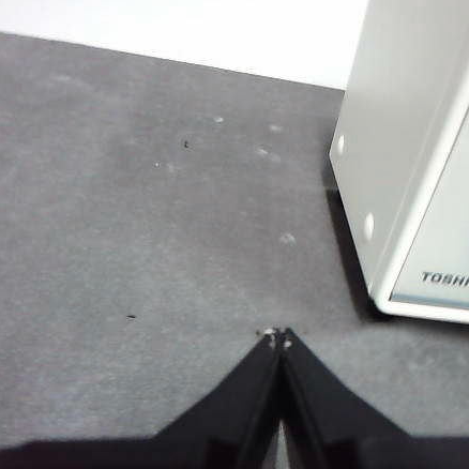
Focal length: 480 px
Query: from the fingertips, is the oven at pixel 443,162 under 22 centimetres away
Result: yes
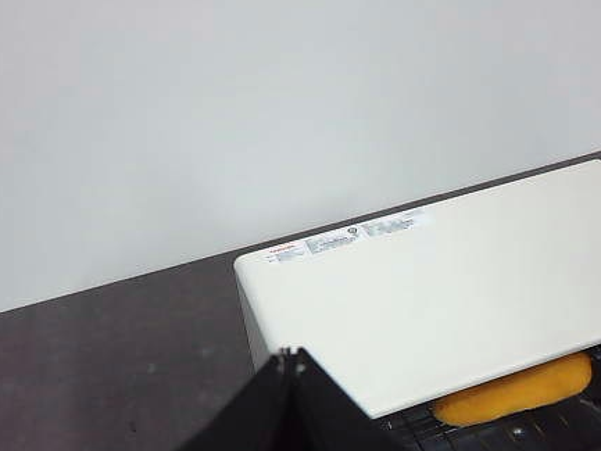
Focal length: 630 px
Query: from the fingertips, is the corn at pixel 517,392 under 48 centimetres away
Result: yes
